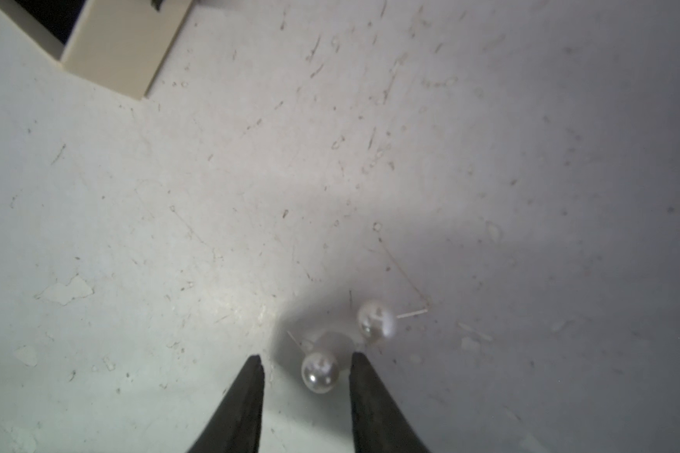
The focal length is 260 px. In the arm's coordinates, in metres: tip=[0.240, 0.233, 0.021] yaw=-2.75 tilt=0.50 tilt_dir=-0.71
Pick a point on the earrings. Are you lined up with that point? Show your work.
Earrings: pixel (319, 372)
Going straight down, the gripper lands at: (309, 362)
Offset right in the image ≈ 0.004 m
Offset up in the image ≈ -0.003 m
Image right, in the arm's axes = (cos(yaw), sin(yaw)) = (cos(-2.75), sin(-2.75)) = (-0.924, -0.382)
Image up, in the arm's axes = (-sin(yaw), cos(yaw)) = (0.382, -0.924)
Move = offset right × image right + offset up × image up = 0.004 × (-0.924, -0.382) + (-0.003) × (0.382, -0.924) = (-0.005, 0.001) m
Goal = tip + move = (0.240, 0.233) + (-0.005, 0.001) = (0.235, 0.234) m
Distance to move = √((-0.005)² + 0.001²) = 0.005 m
Lined up (within 0.02 m)? 0.005 < 0.02, so yes
